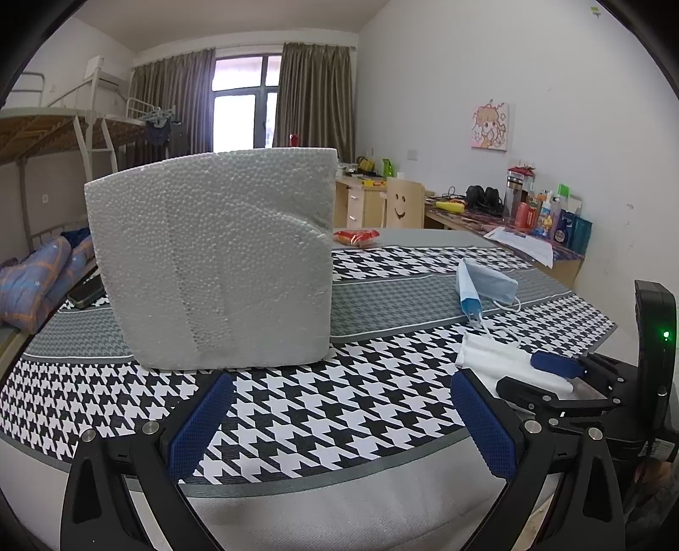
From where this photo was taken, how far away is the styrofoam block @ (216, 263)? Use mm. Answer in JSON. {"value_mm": 148}
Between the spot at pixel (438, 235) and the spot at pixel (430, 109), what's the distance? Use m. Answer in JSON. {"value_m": 1.679}
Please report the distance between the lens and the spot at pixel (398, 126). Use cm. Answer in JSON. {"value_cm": 208.5}
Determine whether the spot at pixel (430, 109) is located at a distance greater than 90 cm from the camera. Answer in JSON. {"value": true}
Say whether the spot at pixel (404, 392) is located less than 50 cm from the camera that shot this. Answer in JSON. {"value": true}
